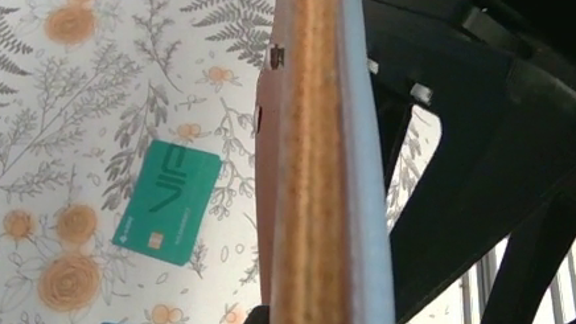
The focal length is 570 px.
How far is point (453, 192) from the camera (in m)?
0.097
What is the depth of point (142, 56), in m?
0.470
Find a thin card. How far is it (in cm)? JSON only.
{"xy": [157, 232], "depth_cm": 40.5}
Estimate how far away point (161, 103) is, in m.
0.452
